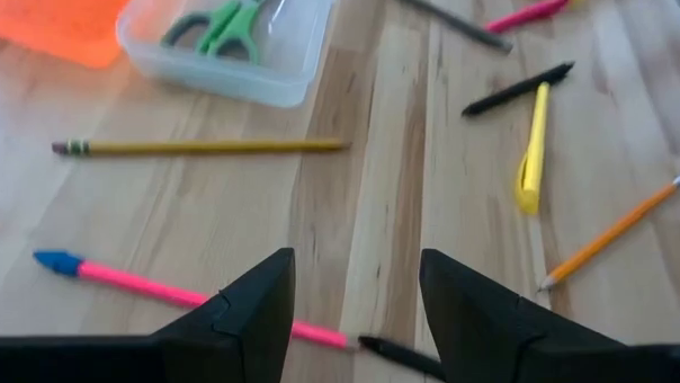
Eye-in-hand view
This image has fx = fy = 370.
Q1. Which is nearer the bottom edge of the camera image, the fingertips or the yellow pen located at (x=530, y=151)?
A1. the fingertips

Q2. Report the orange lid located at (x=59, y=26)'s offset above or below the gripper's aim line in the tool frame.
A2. up 8.8cm

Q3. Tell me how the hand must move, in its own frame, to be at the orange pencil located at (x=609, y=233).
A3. right 18.9cm, down 5.2cm, forward 14.0cm

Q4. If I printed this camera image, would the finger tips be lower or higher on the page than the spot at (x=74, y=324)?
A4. higher

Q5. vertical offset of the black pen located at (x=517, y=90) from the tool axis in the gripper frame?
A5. up 4.2cm

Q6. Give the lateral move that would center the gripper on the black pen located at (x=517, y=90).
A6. right 15.0cm

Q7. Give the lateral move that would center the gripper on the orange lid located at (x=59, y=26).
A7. left 20.8cm

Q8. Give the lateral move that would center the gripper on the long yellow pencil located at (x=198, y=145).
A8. left 9.7cm

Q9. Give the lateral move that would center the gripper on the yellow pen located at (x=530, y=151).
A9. right 14.4cm

